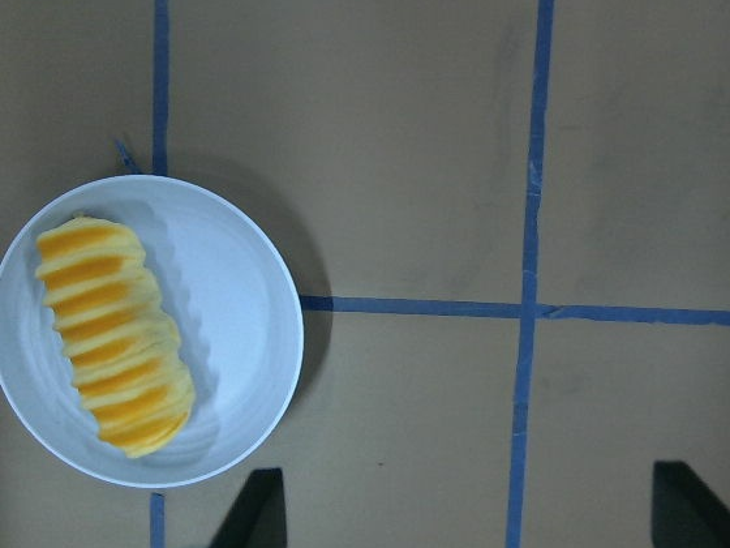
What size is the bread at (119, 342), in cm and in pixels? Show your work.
True size ≈ 15.1 cm
Edge pixels: (75, 218), (157, 449)
Apparent size = sqrt((157 - 75)^2 + (449 - 218)^2) = 245 px
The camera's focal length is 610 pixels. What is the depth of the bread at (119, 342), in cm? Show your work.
Depth = focal length * true size / apparent size = 610 * 15.1 / 245 = 37.6 cm
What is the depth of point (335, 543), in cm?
42.1
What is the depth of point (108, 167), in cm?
39.8
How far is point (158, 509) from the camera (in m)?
0.422
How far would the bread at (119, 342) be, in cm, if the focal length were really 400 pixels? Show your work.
Depth = focal length * true size / apparent size = 400 * 15.1 / 245 = 24.7 cm
